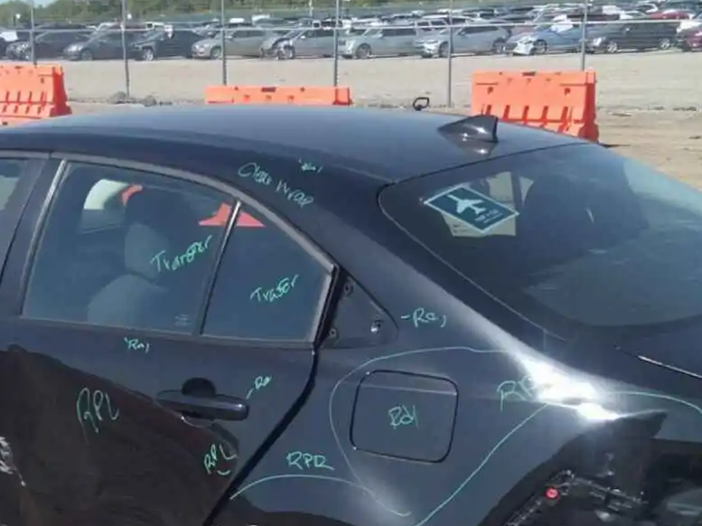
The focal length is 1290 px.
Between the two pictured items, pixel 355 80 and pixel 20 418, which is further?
pixel 355 80

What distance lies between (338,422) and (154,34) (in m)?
40.6

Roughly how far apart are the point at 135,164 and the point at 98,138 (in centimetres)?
22

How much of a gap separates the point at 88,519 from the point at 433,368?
3.92ft

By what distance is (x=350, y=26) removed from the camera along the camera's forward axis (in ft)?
119

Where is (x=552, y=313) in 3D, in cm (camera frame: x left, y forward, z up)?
(-47, 304, -12)

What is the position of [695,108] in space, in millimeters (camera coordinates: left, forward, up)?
(-5802, 22482, 2579)

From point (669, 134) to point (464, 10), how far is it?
1746cm

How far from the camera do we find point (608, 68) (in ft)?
104

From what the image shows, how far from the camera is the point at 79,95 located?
28.3m

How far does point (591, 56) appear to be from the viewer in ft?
115

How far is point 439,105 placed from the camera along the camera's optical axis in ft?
84.3

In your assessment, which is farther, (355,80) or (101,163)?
(355,80)

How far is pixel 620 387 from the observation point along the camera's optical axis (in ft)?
9.20

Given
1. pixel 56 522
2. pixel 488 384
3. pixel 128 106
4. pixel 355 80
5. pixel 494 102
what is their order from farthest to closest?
pixel 355 80 > pixel 128 106 > pixel 494 102 > pixel 56 522 > pixel 488 384

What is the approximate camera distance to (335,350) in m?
3.17

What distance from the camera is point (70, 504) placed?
362 cm

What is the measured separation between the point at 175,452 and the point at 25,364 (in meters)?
0.62

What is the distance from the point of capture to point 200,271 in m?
3.52

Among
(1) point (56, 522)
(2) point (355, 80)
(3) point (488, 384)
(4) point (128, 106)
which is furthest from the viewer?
(2) point (355, 80)

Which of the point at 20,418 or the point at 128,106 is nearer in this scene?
the point at 20,418

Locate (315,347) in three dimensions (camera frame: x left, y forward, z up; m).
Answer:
(0.09, 3.21, -0.21)

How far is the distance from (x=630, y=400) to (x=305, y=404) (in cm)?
81
